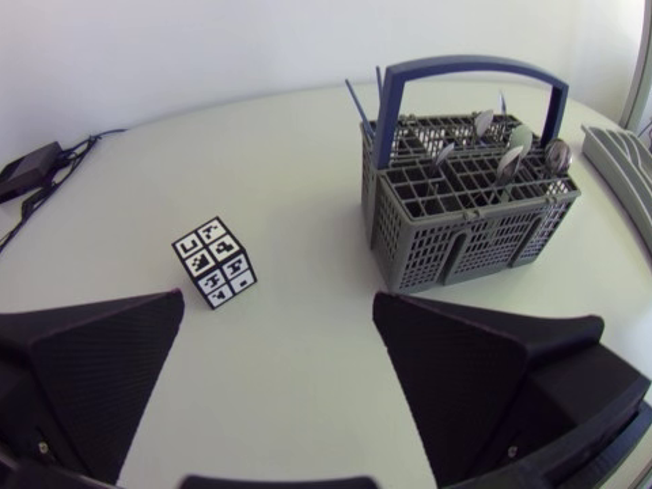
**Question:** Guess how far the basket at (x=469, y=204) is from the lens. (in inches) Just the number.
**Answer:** 9.4

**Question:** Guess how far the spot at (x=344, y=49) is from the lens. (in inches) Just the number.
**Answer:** 22.7

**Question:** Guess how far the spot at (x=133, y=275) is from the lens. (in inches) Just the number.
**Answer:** 13.4

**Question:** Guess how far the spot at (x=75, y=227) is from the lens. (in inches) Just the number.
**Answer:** 15.6

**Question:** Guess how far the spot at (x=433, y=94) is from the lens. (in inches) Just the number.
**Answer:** 23.6

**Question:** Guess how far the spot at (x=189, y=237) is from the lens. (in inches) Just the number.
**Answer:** 11.7

